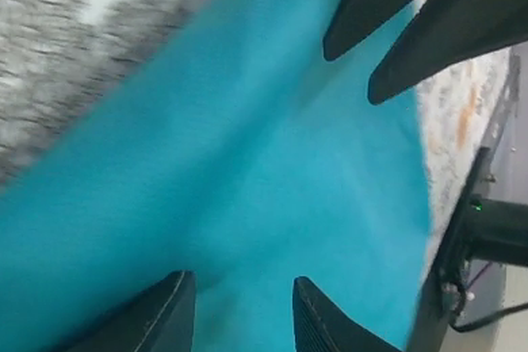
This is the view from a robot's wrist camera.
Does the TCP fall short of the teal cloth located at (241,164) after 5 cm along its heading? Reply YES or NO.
NO
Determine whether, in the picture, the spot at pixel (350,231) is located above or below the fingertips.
above
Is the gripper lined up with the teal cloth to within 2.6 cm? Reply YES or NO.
YES
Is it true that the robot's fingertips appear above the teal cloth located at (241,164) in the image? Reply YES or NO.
NO
